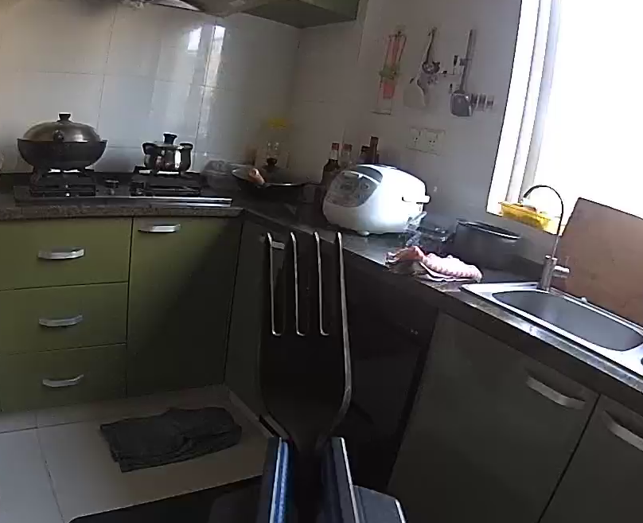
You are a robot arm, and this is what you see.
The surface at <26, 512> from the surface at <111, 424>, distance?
0.517 m
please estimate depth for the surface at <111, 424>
1.574 m
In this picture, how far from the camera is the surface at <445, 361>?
1.020 m
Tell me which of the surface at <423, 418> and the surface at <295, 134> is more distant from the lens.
the surface at <295, 134>
